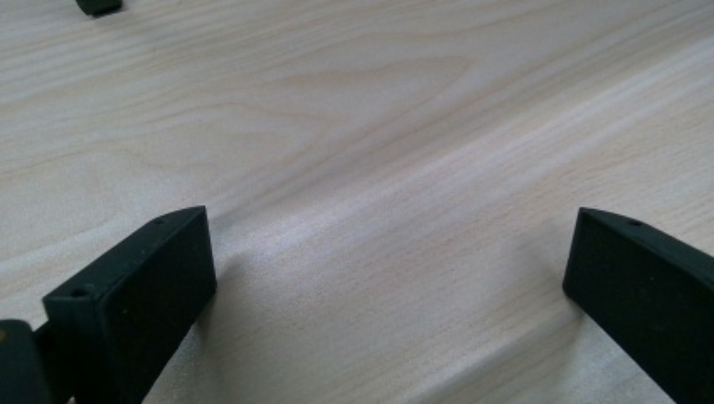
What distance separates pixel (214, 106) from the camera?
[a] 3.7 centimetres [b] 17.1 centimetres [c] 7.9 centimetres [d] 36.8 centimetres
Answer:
[b] 17.1 centimetres
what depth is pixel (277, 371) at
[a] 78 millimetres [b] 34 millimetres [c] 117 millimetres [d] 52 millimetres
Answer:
[c] 117 millimetres
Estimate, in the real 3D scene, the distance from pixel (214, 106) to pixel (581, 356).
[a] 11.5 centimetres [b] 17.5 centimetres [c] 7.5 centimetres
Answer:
[b] 17.5 centimetres
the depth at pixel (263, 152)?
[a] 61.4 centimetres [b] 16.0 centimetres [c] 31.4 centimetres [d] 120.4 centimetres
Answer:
[b] 16.0 centimetres
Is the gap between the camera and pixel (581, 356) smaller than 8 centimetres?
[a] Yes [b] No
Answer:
[b] No
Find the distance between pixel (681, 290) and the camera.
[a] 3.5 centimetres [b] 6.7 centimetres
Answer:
[b] 6.7 centimetres
